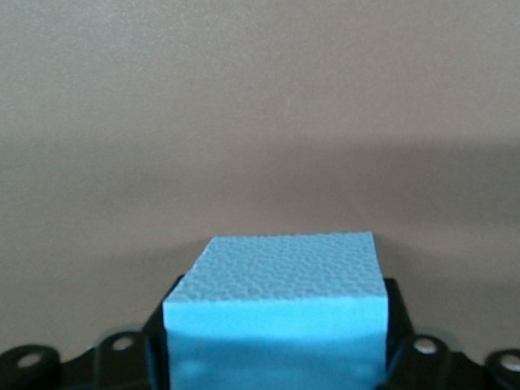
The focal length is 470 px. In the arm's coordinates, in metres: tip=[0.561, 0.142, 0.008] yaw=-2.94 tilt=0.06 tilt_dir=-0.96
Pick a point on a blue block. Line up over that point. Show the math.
Blue block: pixel (276, 322)
Spot straight below the gripper: (290, 300)
Offset right in the image ≈ -0.001 m
Offset up in the image ≈ 0.011 m (measured parallel to the ground, though from here the point appears below the landing spot)
Image right, in the arm's axes = (cos(yaw), sin(yaw)) = (cos(-2.94), sin(-2.94)) = (-0.980, -0.200)
Image up, in the arm's axes = (-sin(yaw), cos(yaw)) = (0.200, -0.980)
Move = offset right · image right + offset up · image up = -0.001 · (-0.980, -0.200) + 0.011 · (0.200, -0.980) = (0.003, -0.011) m
Goal = tip + move = (0.561, 0.142) + (0.003, -0.011) = (0.564, 0.131) m
Distance to move = √(0.003² + (-0.011)²) = 0.011 m
Lined up to begin with (within 0.02 m)? 0.011 < 0.02, so yes
